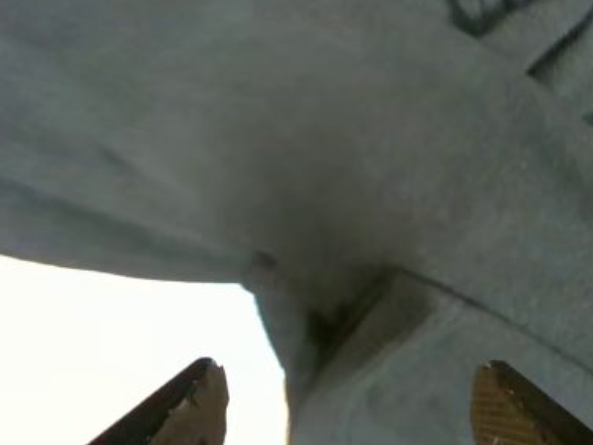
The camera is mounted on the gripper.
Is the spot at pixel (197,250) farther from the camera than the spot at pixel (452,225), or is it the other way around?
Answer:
spot at pixel (197,250)
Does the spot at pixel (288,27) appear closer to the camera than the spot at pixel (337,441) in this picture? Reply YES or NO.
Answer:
YES
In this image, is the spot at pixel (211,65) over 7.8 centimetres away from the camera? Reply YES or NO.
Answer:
YES
